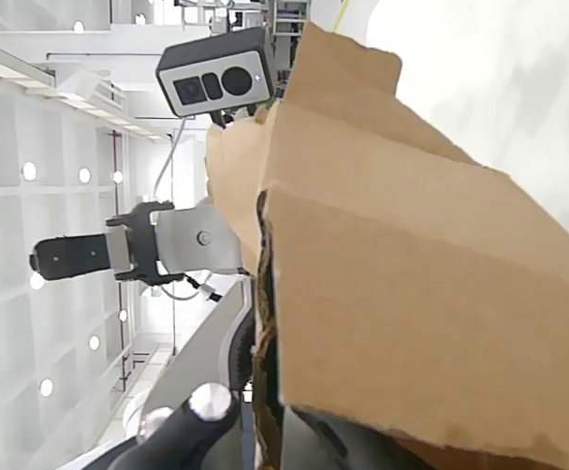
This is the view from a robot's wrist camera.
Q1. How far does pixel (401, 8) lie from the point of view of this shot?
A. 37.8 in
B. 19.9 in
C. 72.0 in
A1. B

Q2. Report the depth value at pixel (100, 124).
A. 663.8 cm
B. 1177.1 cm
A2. A

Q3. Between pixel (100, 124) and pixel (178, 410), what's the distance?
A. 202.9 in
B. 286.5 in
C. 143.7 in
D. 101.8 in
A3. B

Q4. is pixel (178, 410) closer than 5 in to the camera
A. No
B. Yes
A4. B

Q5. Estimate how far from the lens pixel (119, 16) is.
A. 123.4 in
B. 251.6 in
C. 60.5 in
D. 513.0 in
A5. B

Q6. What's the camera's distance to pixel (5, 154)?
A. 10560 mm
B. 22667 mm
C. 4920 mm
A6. C

